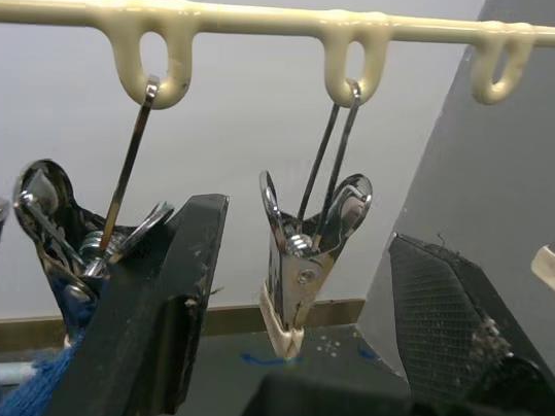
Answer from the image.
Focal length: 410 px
<question>Report the point-to-point distance between point (449, 391) and point (169, 21). I need it in centimeters.</question>
<answer>approximately 10.4 cm</answer>
<question>Taking depth into account, what's the distance between point (456, 397) and point (417, 246)? I need it in centimeters.</question>
<answer>approximately 3.6 cm</answer>
<question>Say which is more distant from the camera: point (449, 391) or point (169, 21).</question>
<answer>point (169, 21)</answer>
<question>How far do you reckon point (485, 386) is from point (135, 278)? I need it in centimeters.</question>
<answer>approximately 6.0 cm</answer>
<question>depth of point (485, 386)
I need it in centimeters.</question>
<answer>approximately 6.6 cm</answer>
<question>How much farther from the viewer is point (404, 358) than point (135, 278)? I need it in centimeters.</question>
<answer>approximately 2.3 cm</answer>
